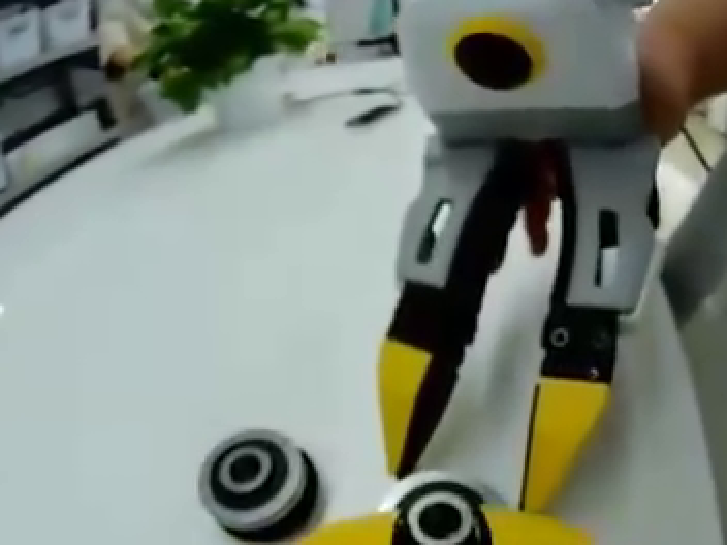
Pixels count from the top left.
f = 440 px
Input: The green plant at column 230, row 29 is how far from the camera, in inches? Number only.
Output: 26.0
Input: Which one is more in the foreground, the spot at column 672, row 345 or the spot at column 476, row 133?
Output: spot at column 476, row 133
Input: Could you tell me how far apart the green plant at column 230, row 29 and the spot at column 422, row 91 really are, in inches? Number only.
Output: 27.0
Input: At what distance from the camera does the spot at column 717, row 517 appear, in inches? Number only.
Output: 4.0
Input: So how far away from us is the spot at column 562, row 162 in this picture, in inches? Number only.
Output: 5.5
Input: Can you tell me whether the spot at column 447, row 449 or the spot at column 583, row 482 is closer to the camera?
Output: spot at column 583, row 482
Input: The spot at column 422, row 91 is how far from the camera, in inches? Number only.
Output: 5.5
